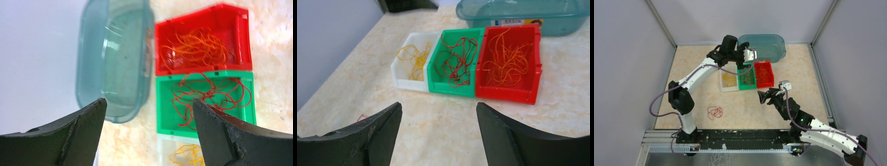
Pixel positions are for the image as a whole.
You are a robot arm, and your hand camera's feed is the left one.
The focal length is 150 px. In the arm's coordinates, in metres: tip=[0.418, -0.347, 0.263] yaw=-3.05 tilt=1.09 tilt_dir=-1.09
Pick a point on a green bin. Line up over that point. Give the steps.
Green bin: at (163, 103)
Where the gripper would land: (208, 99)
Gap right in the image ~ -0.076 m
Gap up in the image ~ -0.009 m
Image right, in the arm's axes = (cos(yaw), sin(yaw)) = (cos(-3.05), sin(-3.05)) = (-0.996, -0.091)
Image up, in the arm's axes = (-sin(yaw), cos(yaw)) = (0.091, -0.996)
Move = gap right * image right + gap up * image up = -0.076 * (-0.996, -0.091) + (-0.009) * (0.091, -0.996) = (0.075, 0.016) m
Goal = tip + move = (0.418, -0.347) + (0.075, 0.016) = (0.493, -0.331) m
Distance to move = sqrt(0.075**2 + 0.016**2) = 0.077 m
Already lined up (within 0.02 m)? 0.077 >= 0.02, so no
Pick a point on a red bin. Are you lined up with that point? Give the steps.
Red bin: at (241, 37)
Where the gripper would land: (208, 99)
Gap right in the image ~ 0.074 m
Gap up in the image ~ 0.117 m
Image right, in the arm's axes = (cos(yaw), sin(yaw)) = (cos(-3.05), sin(-3.05)) = (-0.996, -0.091)
Image up, in the arm's axes = (-sin(yaw), cos(yaw)) = (0.091, -0.996)
Move = gap right * image right + gap up * image up = 0.074 * (-0.996, -0.091) + 0.117 * (0.091, -0.996) = (-0.063, -0.123) m
Goal = tip + move = (0.418, -0.347) + (-0.063, -0.123) = (0.355, -0.470) m
Distance to move = sqrt((-0.063)**2 + (-0.123)**2) = 0.138 m
Lined up (within 0.02 m)? 0.138 >= 0.02, so no
